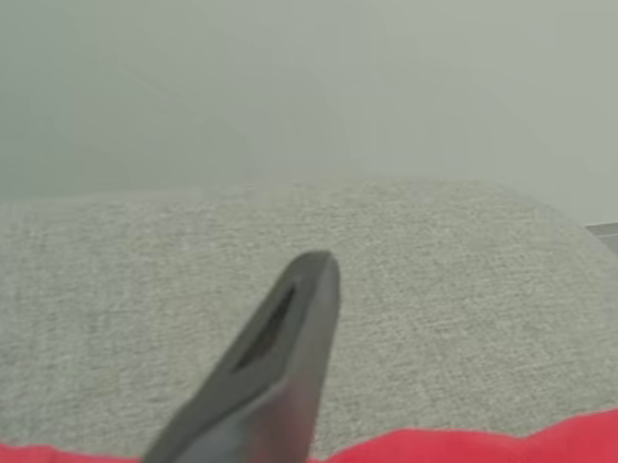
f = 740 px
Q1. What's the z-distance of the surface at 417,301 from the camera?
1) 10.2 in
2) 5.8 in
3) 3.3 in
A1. 1

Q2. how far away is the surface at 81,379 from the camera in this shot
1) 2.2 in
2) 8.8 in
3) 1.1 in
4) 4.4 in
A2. 2

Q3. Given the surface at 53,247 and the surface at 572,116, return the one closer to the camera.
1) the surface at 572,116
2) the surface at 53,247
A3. 2

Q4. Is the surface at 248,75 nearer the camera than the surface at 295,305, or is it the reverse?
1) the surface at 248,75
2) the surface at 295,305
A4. 2

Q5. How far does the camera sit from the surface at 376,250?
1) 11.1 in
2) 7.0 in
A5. 1

